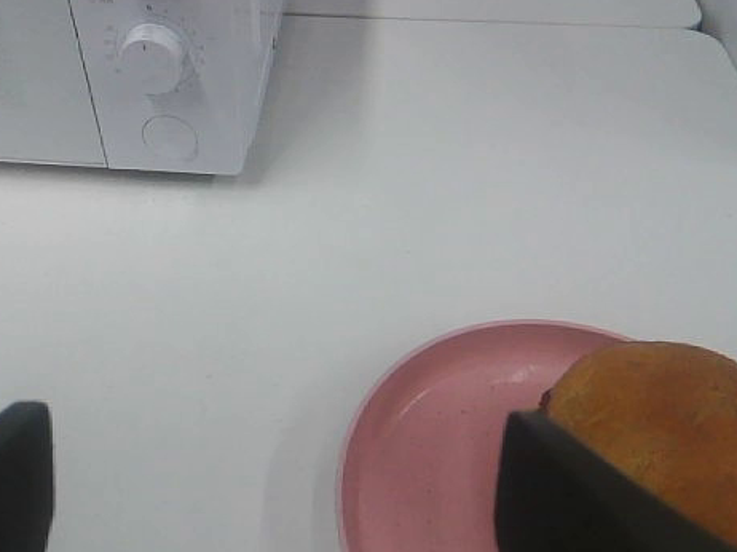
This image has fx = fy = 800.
Moving straight along its axis, the tool tip reaches the level of the burger @ (689, 436) after 0.147 m.
The Euclidean distance from the gripper fingertips to the pink plate @ (444, 476) is 0.284 m.
Relative to the end effector, the burger @ (689, 436) falls on the right.
